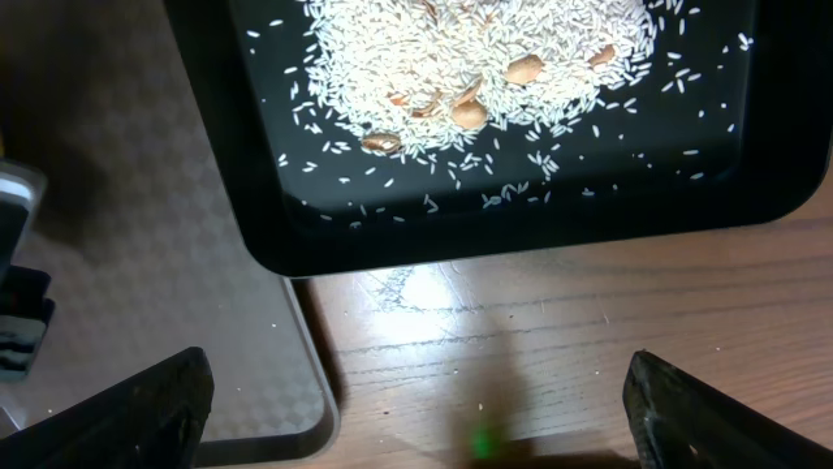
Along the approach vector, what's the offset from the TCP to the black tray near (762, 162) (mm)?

132 millimeters

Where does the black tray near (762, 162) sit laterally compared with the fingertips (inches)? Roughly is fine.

right: 7 inches

